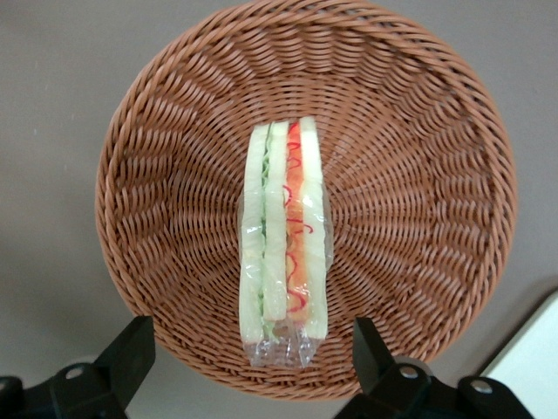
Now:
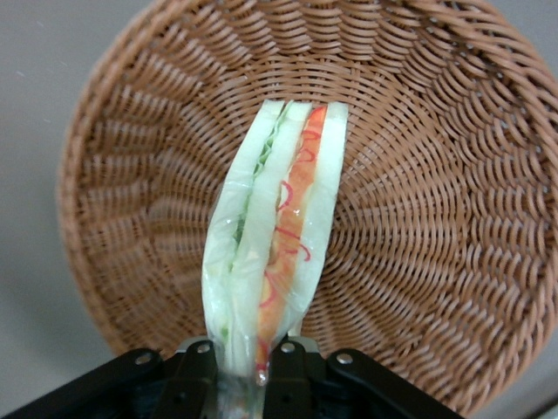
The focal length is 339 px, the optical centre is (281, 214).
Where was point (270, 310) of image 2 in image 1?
[296, 275]
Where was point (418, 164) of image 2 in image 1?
[384, 146]
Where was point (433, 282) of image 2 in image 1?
[415, 238]
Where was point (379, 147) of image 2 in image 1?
[351, 138]
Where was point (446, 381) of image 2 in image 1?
[439, 312]
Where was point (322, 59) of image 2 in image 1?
[291, 76]
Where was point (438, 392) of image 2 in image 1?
[434, 323]
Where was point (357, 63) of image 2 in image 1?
[320, 74]
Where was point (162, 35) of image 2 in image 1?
[163, 82]
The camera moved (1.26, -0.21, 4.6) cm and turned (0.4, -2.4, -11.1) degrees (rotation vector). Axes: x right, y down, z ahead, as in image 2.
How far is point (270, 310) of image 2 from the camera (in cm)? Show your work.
In image 1: (296, 275)
Lens distortion: small
Without the rotation = (296, 275) rotated by (-0.4, 2.4, 11.1) degrees = (298, 281)
Parallax in y = 281 - 310 = -29 px
Pixels from centre = 281 - 214 = 67 px
Depth = (focal length · move down - pixels from centre · move ahead) / parallax = (339 · (-0.21) - 67 · 4.6) / (-29) = (-71.19 - 308.2) / (-29) = -379.39 / (-29) = 13.1 cm
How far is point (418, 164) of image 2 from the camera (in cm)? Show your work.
In image 1: (384, 146)
Lens distortion: small
Without the rotation = (384, 146) rotated by (-0.4, 2.4, 11.1) degrees = (411, 170)
Parallax in x = 411 - 418 = -7 px, too small to triangulate
Depth ≈ 21.2 cm
